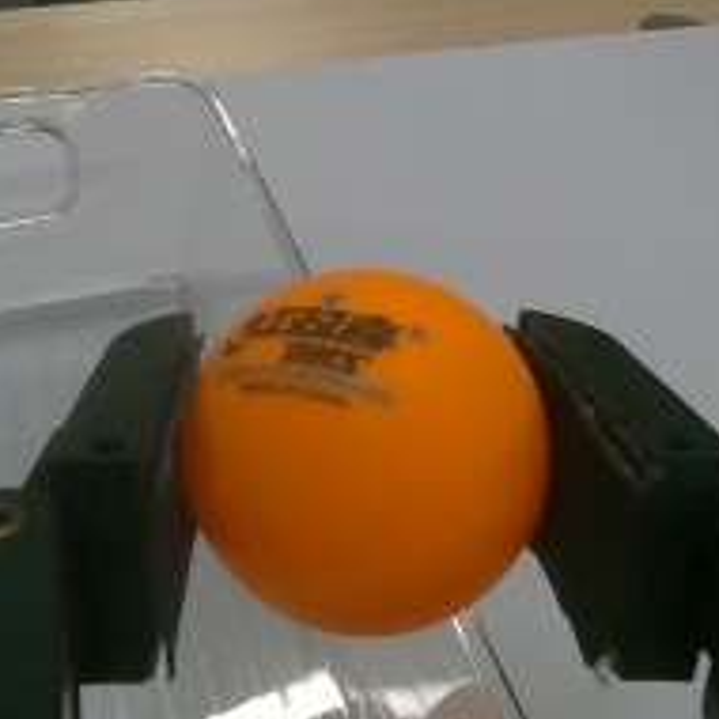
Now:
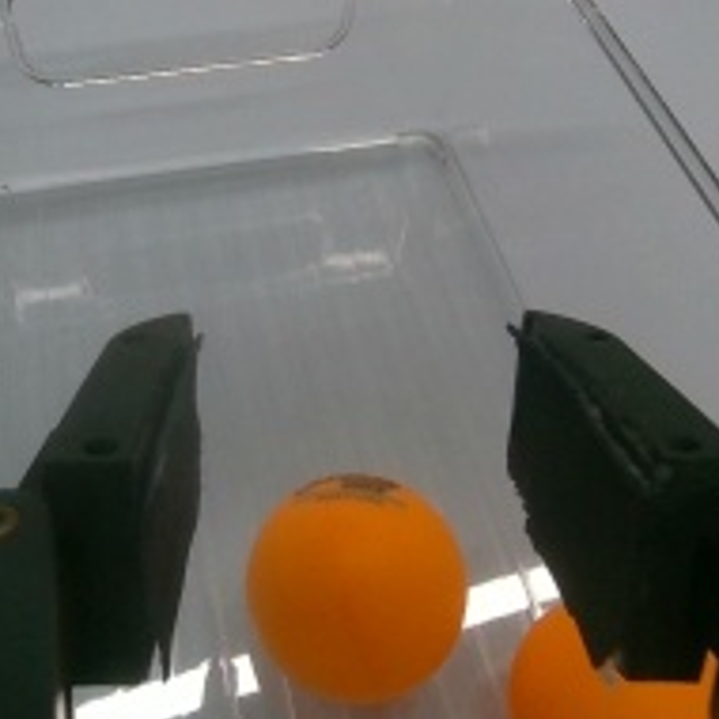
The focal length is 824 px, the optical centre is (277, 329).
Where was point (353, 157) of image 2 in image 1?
[105, 302]
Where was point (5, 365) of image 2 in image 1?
out of view
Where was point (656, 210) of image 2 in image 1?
hidden
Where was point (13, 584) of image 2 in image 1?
on the gripper
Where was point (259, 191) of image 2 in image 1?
[9, 341]
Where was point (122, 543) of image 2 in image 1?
on the gripper
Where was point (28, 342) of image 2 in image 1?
out of view
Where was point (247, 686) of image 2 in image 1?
out of view
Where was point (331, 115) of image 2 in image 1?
[86, 261]
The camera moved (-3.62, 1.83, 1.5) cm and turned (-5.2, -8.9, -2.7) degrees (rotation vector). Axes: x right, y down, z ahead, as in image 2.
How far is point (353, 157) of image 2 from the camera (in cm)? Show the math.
Match in image 1: (105, 302)
Lens distortion: small
Corrected for the turn = (105, 302) rotated by (5.2, 8.9, 2.7) degrees = (238, 223)
Disparity in x = 238 - 353 = -115 px
Pixels from centre = 238 - 277 = -39 px
Depth = (focal length * move right - pixels from centre * move ahead) / disparity = (824 * (-3.62) - (-39) * 1.5) / (-115) = (-2982.88 - (-58.5)) / (-115) = -2924.38 / (-115) = 25.4 cm
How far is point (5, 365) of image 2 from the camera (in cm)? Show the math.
Match in image 1: out of view, so can't triangulate
Estimated depth: about 21.1 cm
